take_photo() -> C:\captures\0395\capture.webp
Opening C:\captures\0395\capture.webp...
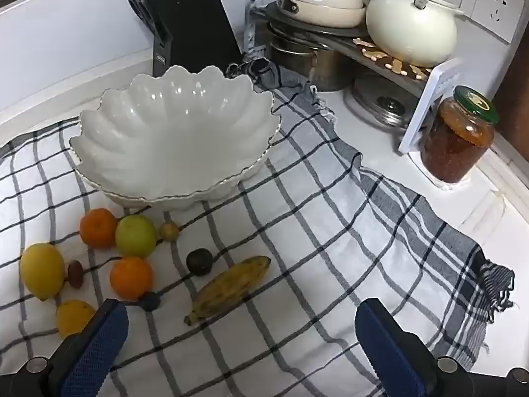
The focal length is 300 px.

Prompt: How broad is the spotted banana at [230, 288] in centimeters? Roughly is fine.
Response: 4 centimeters

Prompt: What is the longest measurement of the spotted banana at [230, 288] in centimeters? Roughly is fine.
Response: 11 centimeters

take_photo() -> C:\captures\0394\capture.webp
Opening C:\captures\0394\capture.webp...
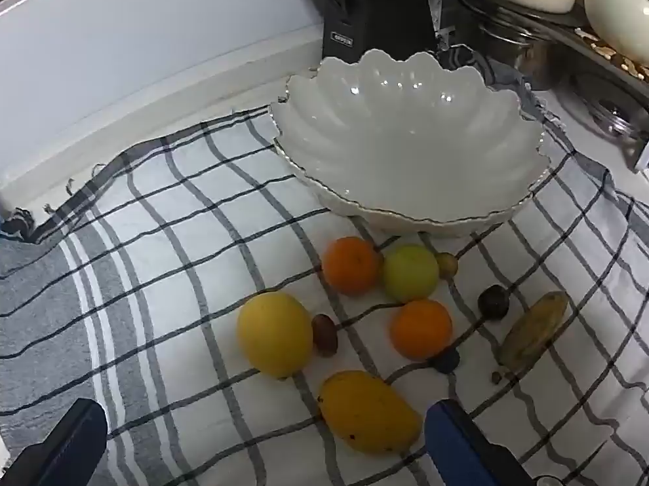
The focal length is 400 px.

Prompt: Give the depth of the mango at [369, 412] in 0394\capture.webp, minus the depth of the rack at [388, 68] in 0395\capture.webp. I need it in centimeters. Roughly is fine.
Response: -13 centimeters

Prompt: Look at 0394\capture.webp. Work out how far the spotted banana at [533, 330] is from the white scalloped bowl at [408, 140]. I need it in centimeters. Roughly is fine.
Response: 26 centimeters

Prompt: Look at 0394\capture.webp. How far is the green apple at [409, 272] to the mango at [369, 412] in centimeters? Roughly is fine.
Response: 11 centimeters

